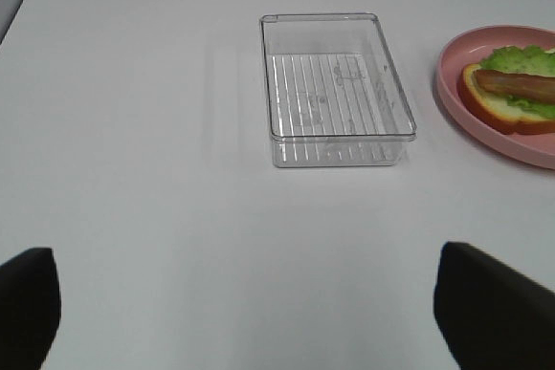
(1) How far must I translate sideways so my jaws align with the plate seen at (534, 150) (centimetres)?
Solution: About 26.9 cm to the right, I think.
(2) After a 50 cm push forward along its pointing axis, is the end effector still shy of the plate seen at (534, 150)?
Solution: No.
